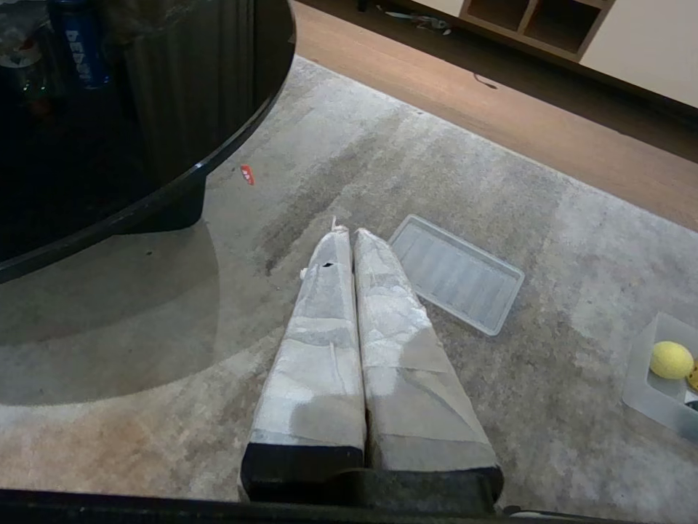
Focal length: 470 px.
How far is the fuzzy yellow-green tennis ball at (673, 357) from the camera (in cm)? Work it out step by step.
Real size: about 6.4 cm
Edges: (669, 378), (676, 343)
Apparent size = sqrt((676 - 669)^2 + (378 - 343)^2) = 36 px
Depth = focal length * real size / apparent size = 470 * 6.4 / 36 = 83.6 cm
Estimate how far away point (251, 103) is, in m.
0.493
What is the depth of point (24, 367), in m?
0.745
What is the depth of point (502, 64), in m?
1.501
